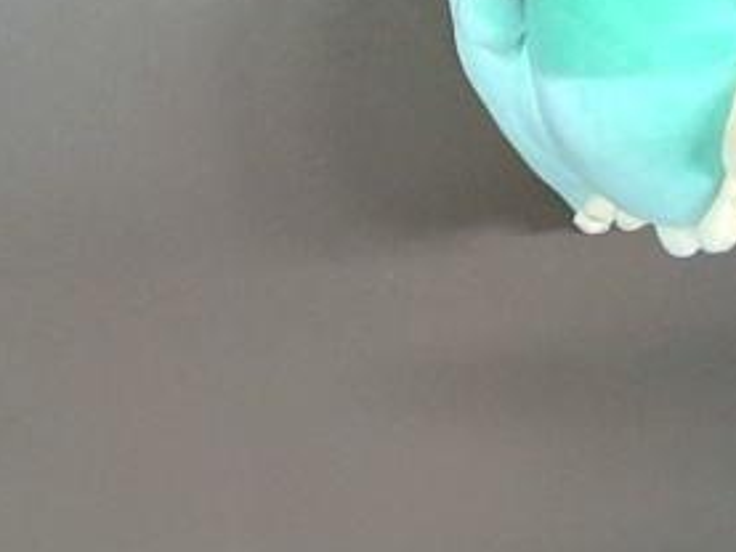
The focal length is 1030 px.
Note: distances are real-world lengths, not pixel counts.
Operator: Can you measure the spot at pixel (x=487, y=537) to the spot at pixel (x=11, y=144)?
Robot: About 30.3 centimetres.
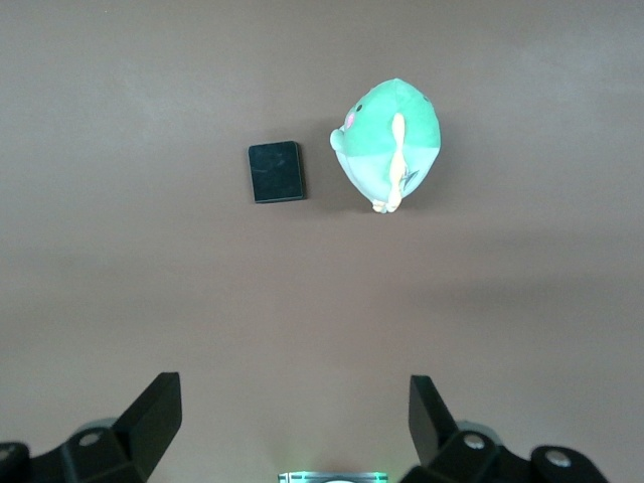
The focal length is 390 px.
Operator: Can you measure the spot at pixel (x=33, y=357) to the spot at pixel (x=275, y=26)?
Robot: About 67.1 centimetres.
